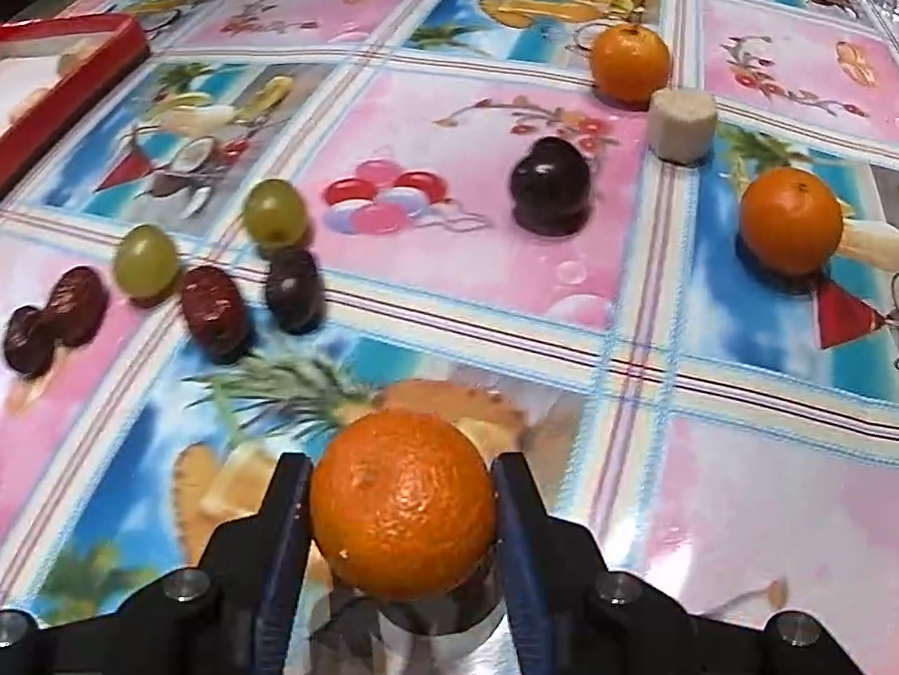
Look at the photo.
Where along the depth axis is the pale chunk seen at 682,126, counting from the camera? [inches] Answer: 7.8 in
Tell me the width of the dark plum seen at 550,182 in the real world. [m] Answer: 0.028 m
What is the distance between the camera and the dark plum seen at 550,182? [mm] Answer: 187 mm
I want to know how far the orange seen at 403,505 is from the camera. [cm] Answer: 9.9 cm
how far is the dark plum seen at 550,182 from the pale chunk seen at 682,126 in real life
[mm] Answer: 61 mm
